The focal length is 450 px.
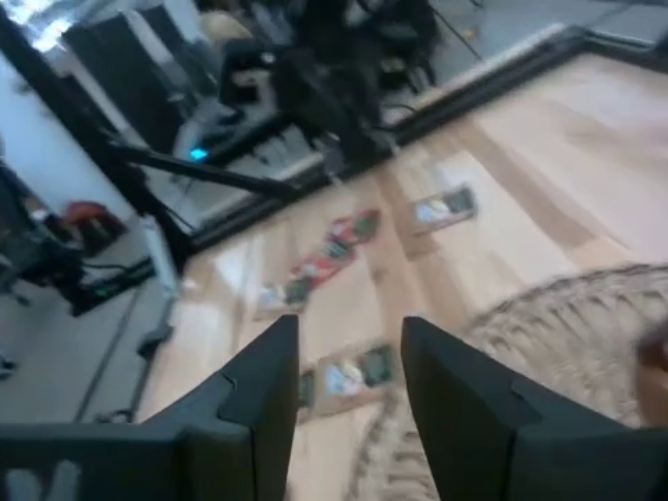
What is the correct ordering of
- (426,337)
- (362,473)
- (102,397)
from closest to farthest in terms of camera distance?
1. (426,337)
2. (362,473)
3. (102,397)

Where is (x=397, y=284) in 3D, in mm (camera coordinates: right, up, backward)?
(66, -36, -486)

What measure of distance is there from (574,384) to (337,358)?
0.667 ft

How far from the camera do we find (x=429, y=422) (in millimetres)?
89

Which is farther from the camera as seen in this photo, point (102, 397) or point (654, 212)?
point (102, 397)

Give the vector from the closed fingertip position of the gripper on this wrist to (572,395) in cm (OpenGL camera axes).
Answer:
(15.4, -7.7, -19.8)

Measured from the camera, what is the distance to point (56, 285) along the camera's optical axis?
82.5 cm

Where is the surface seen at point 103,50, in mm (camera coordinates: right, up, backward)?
(-1905, 1651, -3611)

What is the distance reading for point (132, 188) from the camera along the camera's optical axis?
74.1 cm

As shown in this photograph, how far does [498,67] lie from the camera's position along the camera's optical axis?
0.753 metres

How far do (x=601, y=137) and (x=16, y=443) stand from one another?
0.590 metres

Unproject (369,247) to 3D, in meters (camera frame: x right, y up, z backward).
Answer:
(0.043, 0.004, -0.564)

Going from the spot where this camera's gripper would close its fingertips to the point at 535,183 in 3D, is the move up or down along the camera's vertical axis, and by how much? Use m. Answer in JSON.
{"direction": "up", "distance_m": 0.093}

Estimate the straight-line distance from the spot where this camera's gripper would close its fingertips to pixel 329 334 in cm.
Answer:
37.0

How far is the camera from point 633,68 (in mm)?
583

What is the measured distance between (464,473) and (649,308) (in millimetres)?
326

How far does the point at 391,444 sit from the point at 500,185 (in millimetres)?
327

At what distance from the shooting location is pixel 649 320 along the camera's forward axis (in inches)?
12.75

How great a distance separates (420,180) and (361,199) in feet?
0.299

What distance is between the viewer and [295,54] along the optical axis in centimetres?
39.2

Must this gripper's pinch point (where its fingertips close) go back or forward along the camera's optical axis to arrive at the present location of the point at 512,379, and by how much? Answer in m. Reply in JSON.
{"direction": "back", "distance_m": 0.036}

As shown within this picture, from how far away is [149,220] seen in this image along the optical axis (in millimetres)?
766

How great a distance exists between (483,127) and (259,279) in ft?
1.266

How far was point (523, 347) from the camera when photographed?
353mm

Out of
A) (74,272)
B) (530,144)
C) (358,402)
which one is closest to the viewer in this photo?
(358,402)

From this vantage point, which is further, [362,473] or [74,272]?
[74,272]

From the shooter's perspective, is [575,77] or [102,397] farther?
[102,397]
